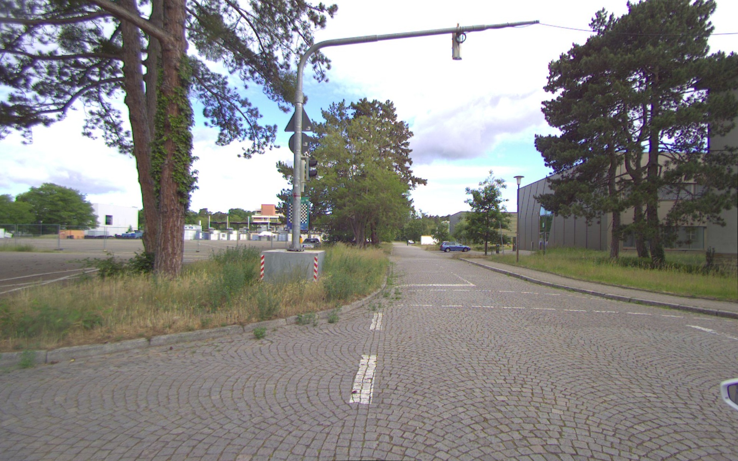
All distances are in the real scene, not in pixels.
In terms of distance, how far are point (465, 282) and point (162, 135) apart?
973 cm

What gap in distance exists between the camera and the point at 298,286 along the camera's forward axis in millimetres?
7697

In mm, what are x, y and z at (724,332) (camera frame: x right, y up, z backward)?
(6100, -1642, -6550)

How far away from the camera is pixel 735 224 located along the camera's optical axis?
22926 millimetres

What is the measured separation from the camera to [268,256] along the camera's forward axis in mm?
9371

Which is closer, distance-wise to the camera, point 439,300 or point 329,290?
point 329,290

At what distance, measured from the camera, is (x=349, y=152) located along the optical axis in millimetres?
38321

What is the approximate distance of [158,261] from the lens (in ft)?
31.2

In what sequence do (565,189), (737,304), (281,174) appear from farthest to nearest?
(281,174), (565,189), (737,304)

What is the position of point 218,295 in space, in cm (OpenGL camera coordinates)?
(-303, -119, -747)

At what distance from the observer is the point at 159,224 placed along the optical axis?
31.2ft

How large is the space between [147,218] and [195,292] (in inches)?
168

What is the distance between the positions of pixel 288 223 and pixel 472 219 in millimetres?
26965

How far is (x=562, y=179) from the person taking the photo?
26293mm

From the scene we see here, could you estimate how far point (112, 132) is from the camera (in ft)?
47.2

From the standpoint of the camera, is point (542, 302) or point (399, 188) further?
point (399, 188)

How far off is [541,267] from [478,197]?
56.8 ft

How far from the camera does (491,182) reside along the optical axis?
1346 inches

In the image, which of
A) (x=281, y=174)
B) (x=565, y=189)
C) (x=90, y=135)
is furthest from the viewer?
(x=281, y=174)

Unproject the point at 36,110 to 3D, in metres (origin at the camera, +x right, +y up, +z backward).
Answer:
(-9.69, 3.42, -10.93)

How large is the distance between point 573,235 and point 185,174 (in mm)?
43890

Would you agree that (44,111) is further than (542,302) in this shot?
Yes

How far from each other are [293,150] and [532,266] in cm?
1483
